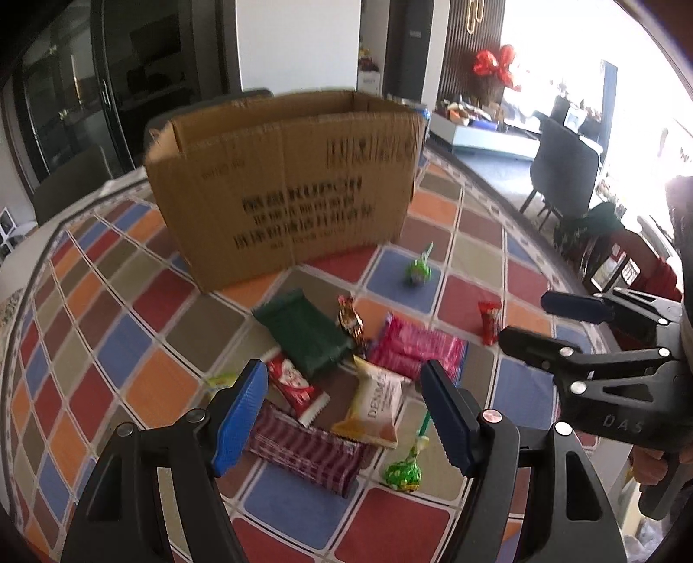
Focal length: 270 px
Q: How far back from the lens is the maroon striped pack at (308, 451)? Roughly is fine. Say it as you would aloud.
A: Sixteen centimetres
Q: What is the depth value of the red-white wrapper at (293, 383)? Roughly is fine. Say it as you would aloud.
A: Eighteen centimetres
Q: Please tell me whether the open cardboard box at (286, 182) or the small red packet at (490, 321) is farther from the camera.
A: The small red packet
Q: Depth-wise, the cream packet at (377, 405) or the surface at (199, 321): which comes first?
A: The cream packet at (377, 405)
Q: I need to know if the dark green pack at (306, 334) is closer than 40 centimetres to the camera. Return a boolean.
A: True
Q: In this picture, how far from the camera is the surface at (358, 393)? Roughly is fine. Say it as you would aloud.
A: Eighteen centimetres
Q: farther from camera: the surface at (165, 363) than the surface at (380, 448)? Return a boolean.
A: True
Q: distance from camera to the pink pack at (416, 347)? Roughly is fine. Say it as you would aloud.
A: Twenty-one centimetres
